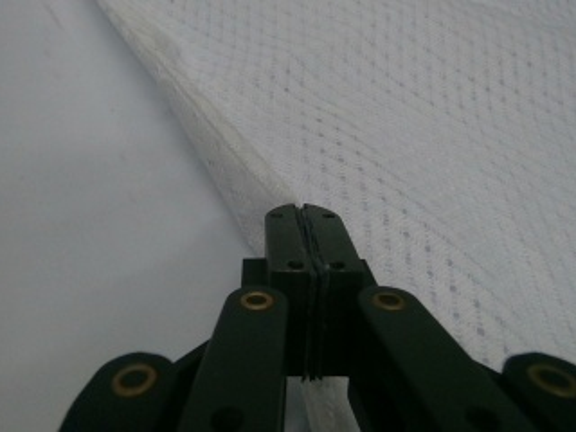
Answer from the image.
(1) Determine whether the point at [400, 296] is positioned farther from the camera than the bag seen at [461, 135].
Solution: Nope
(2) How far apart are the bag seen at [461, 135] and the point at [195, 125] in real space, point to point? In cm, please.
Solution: Approximately 9.8 centimetres
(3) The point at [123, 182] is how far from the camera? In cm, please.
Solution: Approximately 12.3 centimetres
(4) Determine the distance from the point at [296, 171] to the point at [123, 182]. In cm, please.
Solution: Approximately 5.6 centimetres
